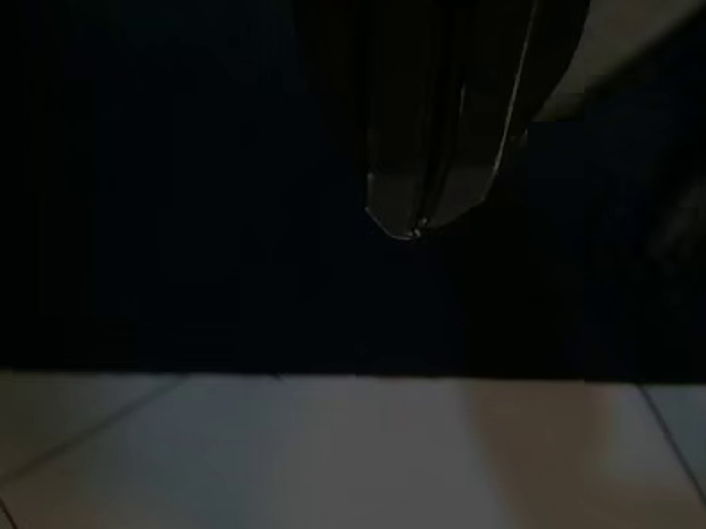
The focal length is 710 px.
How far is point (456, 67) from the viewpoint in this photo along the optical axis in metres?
0.072

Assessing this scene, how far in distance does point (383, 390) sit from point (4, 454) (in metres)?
0.381

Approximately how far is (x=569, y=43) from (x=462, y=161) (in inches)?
0.73

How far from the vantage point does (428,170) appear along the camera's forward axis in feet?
0.285

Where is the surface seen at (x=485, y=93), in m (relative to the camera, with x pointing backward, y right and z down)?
(-0.075, 0.014, -0.018)

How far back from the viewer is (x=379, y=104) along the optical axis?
3.04 inches

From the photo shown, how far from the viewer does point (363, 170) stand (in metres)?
0.088

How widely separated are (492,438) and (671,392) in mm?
171

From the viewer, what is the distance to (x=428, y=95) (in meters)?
0.075

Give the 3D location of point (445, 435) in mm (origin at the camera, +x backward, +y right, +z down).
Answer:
(-663, 89, 162)

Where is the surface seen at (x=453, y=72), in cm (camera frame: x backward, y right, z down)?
(-7.2, 1.0, -1.9)

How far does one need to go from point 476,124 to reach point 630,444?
0.651 meters

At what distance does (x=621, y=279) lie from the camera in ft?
2.151

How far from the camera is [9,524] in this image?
26.80 inches

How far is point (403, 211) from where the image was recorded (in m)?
0.096

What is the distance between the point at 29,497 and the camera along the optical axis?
682 millimetres

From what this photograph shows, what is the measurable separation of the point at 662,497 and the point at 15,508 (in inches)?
24.63
